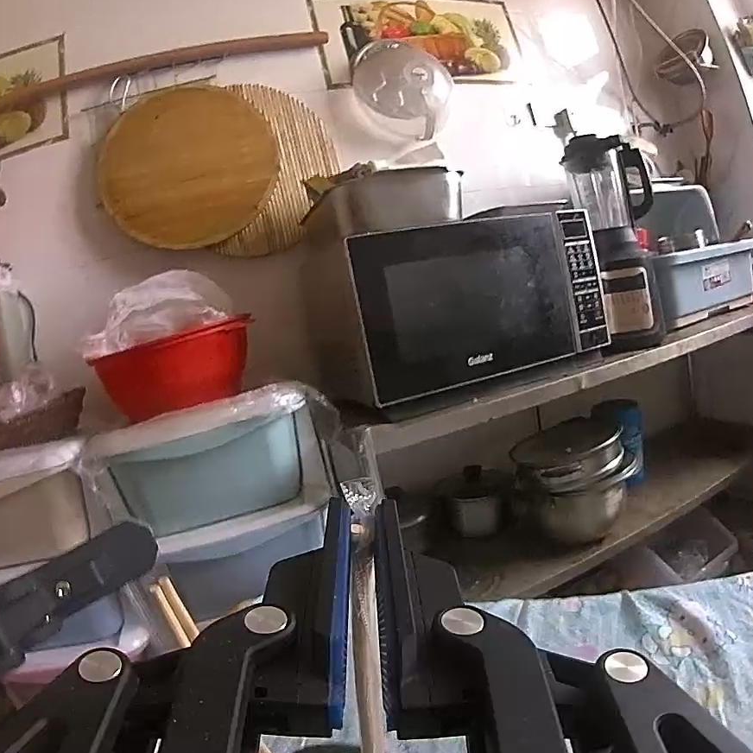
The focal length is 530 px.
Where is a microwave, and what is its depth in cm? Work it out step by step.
Position in the image: (439, 306)
Opposite edges: (442, 223), (467, 384)
Size in pixels = √((467 - 442)² + (384 - 223)²) = 163 px
Actual size ≈ 25.5 cm
Distance from the camera = focal length · actual size / size in pixels = 530 · 25.5 / 163 = 82.9 cm
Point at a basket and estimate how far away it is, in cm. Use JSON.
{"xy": [55, 420], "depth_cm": 73.9}
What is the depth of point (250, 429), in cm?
73.1
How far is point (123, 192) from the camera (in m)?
0.94
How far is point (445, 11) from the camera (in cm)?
114.3
